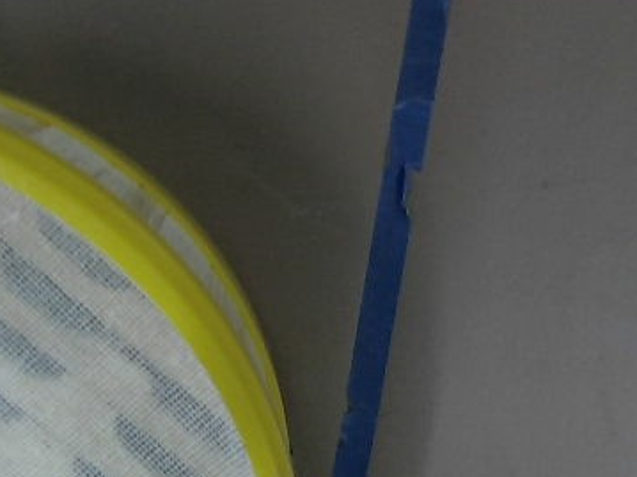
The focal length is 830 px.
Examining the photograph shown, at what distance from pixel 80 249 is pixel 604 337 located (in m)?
0.14

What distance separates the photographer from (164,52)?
0.693 feet

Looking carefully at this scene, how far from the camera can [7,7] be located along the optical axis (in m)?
0.20

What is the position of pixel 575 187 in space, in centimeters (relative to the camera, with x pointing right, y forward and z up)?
(6.8, 23.0, 1.3)

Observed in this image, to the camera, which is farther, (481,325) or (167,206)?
(481,325)

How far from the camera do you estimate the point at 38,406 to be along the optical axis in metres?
0.20

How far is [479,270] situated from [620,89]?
58 mm

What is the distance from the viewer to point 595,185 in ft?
0.75

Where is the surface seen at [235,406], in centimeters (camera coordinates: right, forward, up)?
(-1.7, 16.6, -3.4)

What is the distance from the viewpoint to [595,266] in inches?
9.23

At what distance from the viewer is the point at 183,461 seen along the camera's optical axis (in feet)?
0.67

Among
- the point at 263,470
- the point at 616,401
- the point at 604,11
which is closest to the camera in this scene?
the point at 263,470

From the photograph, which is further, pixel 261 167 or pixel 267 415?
pixel 261 167

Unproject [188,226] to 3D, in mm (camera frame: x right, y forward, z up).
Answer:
(-33, 206, 3)

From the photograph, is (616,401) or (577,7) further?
(616,401)

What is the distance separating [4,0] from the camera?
0.671ft

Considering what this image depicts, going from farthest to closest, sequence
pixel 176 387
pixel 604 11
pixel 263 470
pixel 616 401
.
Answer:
pixel 616 401, pixel 604 11, pixel 176 387, pixel 263 470

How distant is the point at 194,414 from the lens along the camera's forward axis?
0.20 meters

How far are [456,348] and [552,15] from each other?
3.58 inches

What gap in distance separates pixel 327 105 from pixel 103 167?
63 millimetres

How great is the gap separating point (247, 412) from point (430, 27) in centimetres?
11.1

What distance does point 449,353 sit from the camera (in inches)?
9.24

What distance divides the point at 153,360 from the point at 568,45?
133 millimetres
